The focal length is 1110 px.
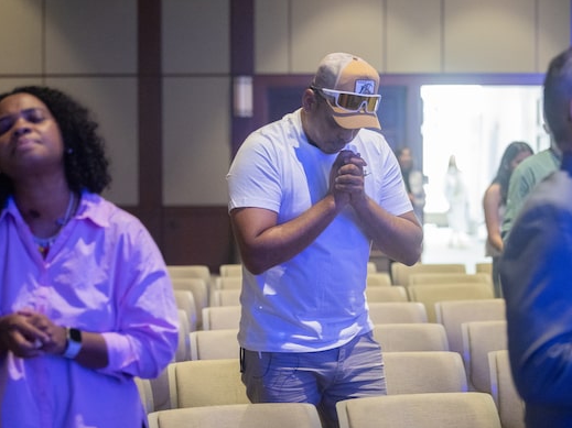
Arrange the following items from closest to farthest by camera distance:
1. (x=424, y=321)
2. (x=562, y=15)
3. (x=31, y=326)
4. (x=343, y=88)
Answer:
(x=31, y=326), (x=343, y=88), (x=424, y=321), (x=562, y=15)

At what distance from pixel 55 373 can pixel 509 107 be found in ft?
33.4

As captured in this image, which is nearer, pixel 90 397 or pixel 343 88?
pixel 90 397

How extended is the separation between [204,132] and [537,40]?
12.5 ft

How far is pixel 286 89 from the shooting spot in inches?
484

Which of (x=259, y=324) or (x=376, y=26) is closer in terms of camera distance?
(x=259, y=324)

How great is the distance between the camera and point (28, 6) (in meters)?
12.5

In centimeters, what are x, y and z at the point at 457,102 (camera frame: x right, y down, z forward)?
(190, -123, 1222)

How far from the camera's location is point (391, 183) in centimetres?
354

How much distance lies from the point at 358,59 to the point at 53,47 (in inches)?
381

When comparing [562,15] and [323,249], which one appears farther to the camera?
[562,15]

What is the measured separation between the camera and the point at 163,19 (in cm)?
1243

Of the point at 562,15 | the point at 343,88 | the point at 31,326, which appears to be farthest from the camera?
the point at 562,15

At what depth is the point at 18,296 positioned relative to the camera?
2.48 metres

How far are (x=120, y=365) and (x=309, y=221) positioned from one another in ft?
2.99

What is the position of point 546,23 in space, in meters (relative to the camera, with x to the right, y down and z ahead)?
(2.85, -2.09, 12.12)

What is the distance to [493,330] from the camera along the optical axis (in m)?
4.90

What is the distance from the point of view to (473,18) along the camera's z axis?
40.0 feet

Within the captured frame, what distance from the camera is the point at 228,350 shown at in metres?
4.69

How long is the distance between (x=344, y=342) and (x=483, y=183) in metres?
9.02

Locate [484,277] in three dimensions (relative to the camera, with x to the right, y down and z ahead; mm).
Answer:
(1385, 446, 7680)

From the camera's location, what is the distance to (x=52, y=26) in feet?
41.1

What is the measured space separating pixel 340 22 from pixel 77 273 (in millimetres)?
10056
